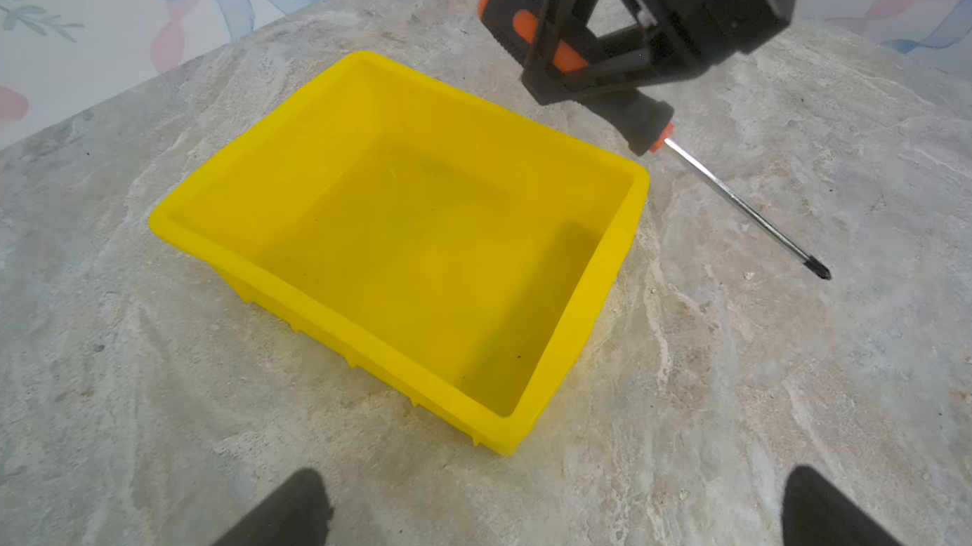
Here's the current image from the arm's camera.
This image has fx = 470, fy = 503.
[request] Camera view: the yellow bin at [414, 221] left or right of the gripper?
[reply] left
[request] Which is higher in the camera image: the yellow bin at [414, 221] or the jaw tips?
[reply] the yellow bin at [414, 221]
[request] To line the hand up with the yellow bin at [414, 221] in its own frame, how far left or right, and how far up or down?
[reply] left by 0.103 m, down by 0.073 m
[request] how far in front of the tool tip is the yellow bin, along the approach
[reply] 0.258 m
